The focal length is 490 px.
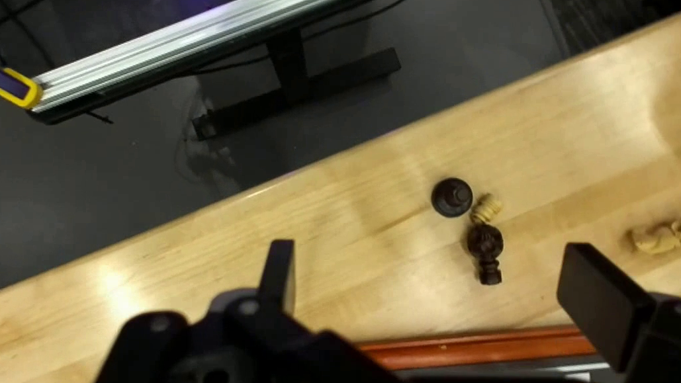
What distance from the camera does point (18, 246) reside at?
138.6 centimetres

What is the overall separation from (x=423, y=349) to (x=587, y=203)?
0.563 ft

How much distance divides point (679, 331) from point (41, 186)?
1599mm

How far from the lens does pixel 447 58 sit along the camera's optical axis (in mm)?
1396

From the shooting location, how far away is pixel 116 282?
38.7cm

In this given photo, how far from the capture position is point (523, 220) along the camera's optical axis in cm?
37.9

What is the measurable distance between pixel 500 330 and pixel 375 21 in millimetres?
1193

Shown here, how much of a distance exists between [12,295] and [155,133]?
1093mm

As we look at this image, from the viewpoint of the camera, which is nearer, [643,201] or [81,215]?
[643,201]

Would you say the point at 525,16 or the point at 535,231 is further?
the point at 525,16

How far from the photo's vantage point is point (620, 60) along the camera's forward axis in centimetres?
38.5

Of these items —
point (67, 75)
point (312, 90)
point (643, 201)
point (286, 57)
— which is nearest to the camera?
point (643, 201)

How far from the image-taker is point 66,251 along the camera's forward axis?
4.549 feet

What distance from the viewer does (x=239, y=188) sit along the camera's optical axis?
1.40 metres

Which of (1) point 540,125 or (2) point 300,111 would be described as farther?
(2) point 300,111

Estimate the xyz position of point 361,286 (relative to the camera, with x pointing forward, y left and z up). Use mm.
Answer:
(386, -16, -77)

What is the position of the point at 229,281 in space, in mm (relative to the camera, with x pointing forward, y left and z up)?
(388, 89, -73)

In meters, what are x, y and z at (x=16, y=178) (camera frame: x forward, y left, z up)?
(1.403, 0.932, 0.036)

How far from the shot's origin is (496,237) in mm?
360

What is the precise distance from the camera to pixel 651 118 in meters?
0.38

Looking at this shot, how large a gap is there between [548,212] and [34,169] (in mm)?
1468

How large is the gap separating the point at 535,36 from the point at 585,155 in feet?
3.76

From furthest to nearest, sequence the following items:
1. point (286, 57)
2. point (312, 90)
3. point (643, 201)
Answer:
point (312, 90), point (286, 57), point (643, 201)
